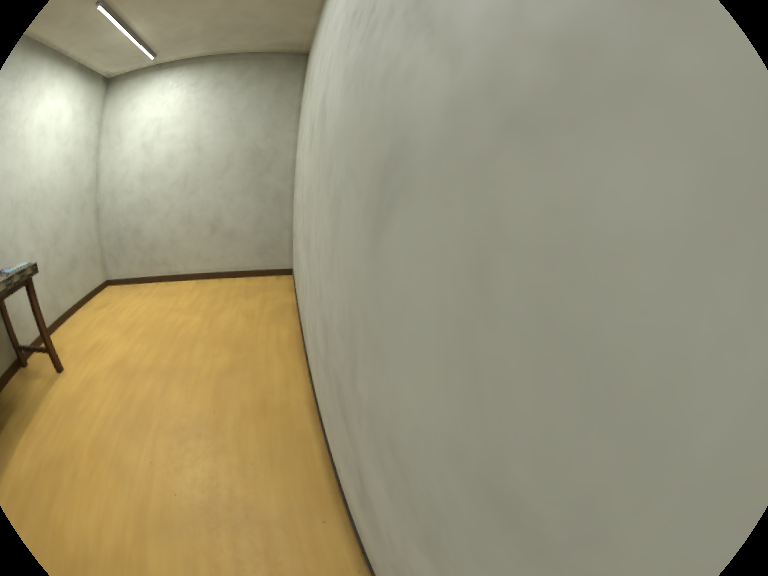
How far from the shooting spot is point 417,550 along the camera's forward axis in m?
0.204

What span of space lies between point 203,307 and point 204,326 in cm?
36.7

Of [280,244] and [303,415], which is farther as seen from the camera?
[280,244]

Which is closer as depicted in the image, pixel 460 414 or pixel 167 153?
pixel 460 414

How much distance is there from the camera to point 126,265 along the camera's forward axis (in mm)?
2092

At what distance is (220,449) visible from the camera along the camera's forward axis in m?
0.836

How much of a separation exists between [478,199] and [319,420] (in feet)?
3.763

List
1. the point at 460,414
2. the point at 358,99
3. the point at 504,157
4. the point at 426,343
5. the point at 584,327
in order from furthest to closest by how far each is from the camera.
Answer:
the point at 358,99
the point at 426,343
the point at 460,414
the point at 504,157
the point at 584,327

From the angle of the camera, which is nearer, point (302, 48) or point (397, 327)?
point (397, 327)

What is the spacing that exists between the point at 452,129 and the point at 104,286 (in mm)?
3885

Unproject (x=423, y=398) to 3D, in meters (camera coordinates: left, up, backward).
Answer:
(-0.031, -0.087, -0.196)

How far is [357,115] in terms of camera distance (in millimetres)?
331

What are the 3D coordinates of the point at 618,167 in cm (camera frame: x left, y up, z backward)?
(-7.8, 4.0, -5.7)

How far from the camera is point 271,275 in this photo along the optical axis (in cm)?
285.1

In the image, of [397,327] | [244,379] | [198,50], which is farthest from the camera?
[198,50]

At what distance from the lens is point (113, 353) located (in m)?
1.133

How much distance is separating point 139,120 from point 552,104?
3.591 metres

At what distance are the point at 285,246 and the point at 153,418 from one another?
2.251 metres

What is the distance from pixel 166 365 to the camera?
1.215 metres

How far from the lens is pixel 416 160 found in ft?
0.614

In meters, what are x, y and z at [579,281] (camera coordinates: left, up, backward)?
(-0.072, 0.002, -0.079)

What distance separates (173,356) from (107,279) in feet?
7.338

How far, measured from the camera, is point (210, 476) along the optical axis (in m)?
0.700
